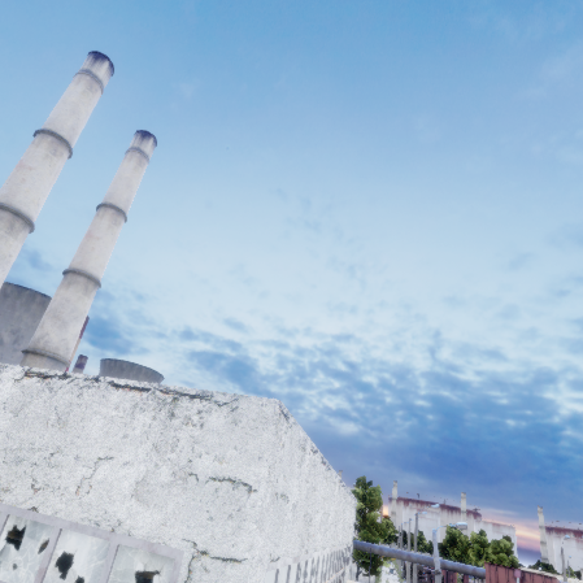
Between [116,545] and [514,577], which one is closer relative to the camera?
[116,545]

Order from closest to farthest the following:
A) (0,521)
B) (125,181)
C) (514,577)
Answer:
(0,521) → (514,577) → (125,181)

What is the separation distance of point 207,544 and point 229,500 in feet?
2.52

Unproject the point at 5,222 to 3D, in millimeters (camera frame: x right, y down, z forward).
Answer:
(-16179, -3831, 22610)

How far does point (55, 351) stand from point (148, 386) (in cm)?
2158

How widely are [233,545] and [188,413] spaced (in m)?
2.51

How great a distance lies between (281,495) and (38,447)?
5.22 metres

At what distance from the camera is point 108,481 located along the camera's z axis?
25.6ft

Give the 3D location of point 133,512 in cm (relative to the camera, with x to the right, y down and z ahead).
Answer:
(-295, 410, 744)

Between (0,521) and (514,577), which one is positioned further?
(514,577)

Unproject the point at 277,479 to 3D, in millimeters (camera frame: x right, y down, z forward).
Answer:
(-310, 3716, 8080)

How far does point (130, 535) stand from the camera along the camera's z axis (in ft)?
23.8

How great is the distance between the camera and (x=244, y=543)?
6.88 meters

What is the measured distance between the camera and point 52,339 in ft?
86.3

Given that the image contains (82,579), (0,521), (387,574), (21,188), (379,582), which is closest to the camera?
(0,521)

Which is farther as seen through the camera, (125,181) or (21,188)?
(125,181)

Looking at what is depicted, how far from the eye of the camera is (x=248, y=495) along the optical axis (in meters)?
7.25

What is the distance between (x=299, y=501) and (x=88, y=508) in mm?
4950

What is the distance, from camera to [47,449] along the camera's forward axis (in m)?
8.37

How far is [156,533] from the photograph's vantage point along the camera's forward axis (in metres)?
7.20

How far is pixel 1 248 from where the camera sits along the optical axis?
22.2 metres

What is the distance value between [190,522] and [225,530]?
26.4 inches

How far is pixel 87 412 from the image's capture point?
863 centimetres
